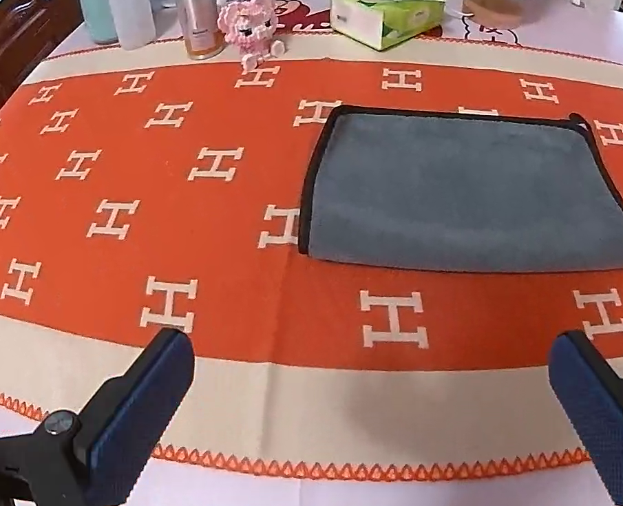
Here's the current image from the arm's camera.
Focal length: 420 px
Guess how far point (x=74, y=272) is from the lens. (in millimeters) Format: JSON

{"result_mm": 348}

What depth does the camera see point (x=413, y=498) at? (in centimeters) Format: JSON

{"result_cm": 23.5}

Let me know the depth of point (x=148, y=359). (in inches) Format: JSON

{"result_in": 3.9}

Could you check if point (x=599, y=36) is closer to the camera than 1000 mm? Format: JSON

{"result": true}

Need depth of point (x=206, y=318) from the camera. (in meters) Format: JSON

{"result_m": 0.317}

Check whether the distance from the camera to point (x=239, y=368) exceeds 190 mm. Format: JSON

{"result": true}

